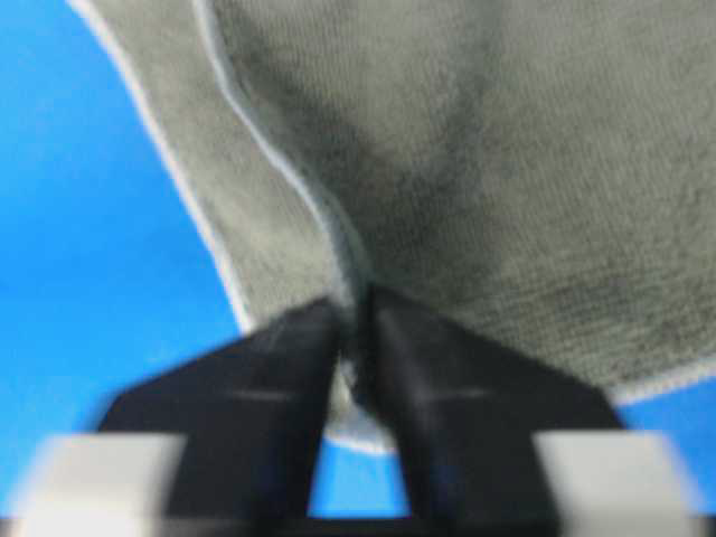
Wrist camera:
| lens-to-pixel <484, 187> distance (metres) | 0.176 |
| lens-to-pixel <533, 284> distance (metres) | 0.170 |
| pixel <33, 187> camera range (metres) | 0.234 |
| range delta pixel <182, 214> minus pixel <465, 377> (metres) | 0.123 |
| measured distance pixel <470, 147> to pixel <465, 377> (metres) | 0.093 |
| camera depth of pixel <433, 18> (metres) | 0.180 |
